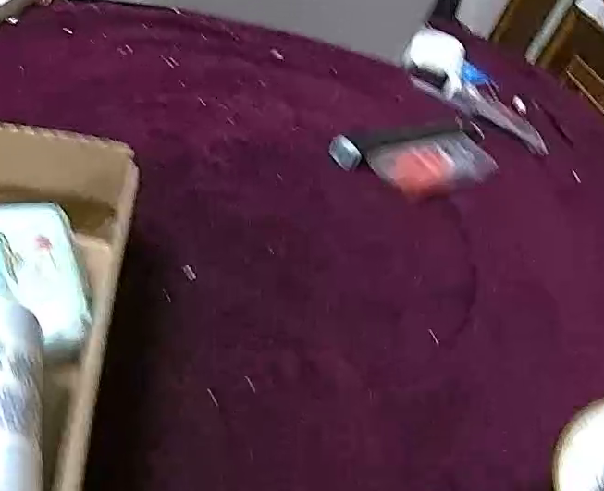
Next: depth of the point at x=424, y=313 minus depth of the point at x=195, y=324. Answer: 4.6cm.
Tell me how far into the scene the point at x=235, y=116 sits, measured from the camera. Answer: 30.0cm.
By what amount is the point at x=394, y=169 deeper than the point at x=30, y=432? Answer: 19.5cm.
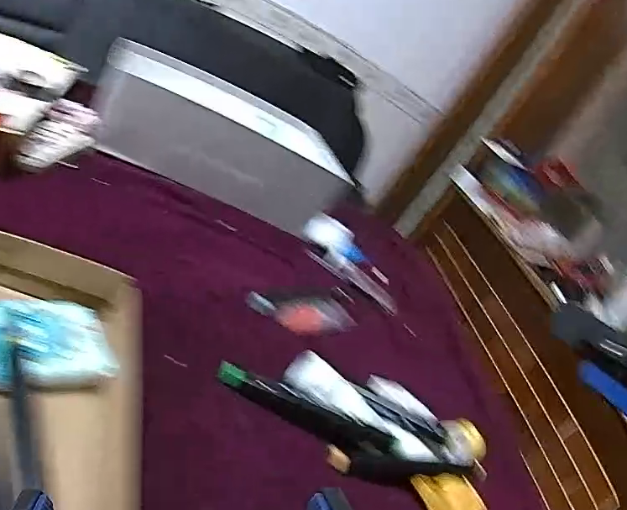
Next: depth of the point at x=274, y=2 minus depth of the point at x=150, y=176. Answer: 110.7cm.
Tell me how far into the scene the point at x=265, y=26 sits, measured from the camera. Answer: 166.4cm.
By what amount is the point at x=352, y=94 deeper than the point at x=494, y=281? Answer: 41.6cm.
